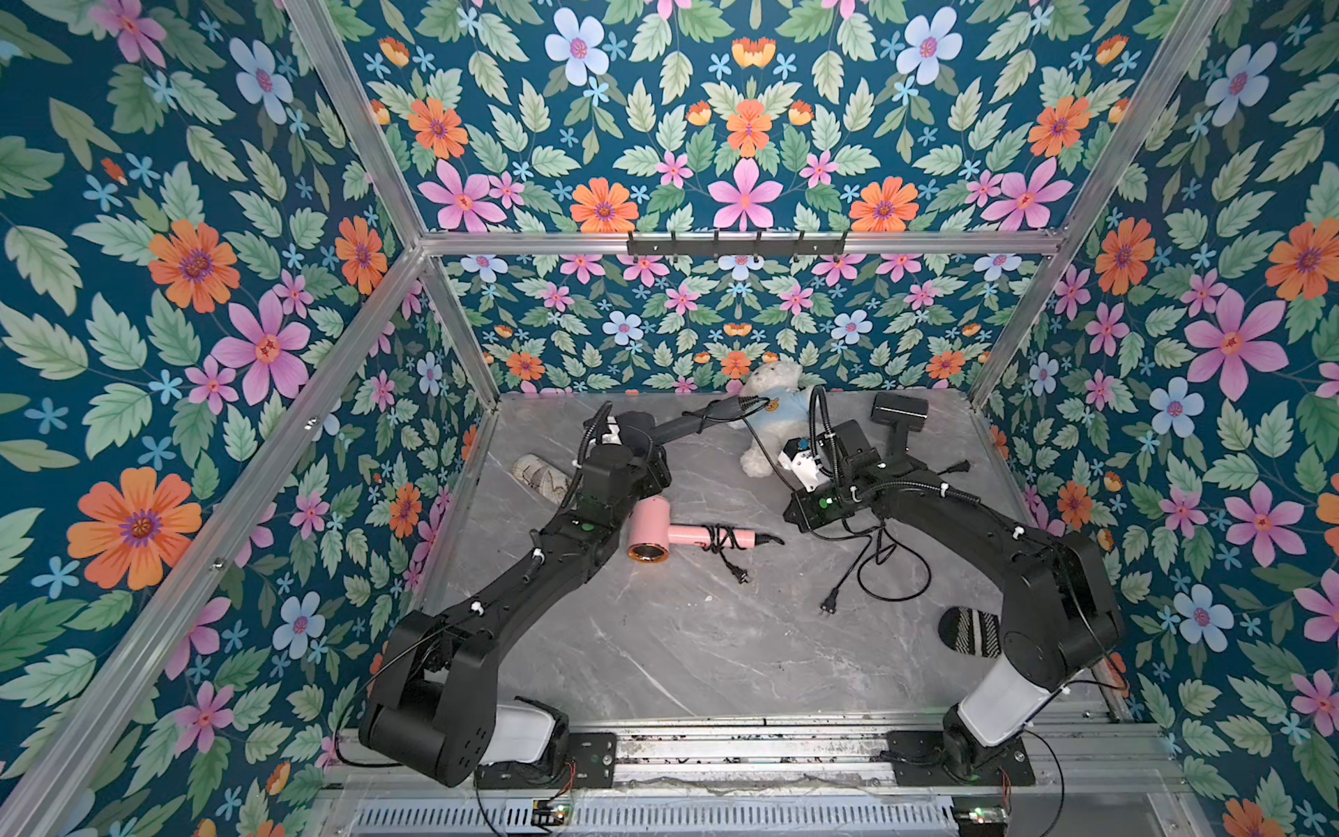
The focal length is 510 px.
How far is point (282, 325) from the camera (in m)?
0.68
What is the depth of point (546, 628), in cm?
88.3
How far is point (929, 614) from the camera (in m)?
0.89
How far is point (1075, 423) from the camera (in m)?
0.95
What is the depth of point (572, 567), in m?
0.58
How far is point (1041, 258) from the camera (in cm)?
98.2
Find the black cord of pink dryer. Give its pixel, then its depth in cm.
(722, 536), 93.9 cm
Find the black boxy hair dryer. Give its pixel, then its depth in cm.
(905, 413), 112.2 cm
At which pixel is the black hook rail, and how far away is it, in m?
(754, 247), 0.940 m
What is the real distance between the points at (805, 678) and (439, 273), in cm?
99.9
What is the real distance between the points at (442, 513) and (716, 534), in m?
0.59
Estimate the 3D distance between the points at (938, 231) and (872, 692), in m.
0.82
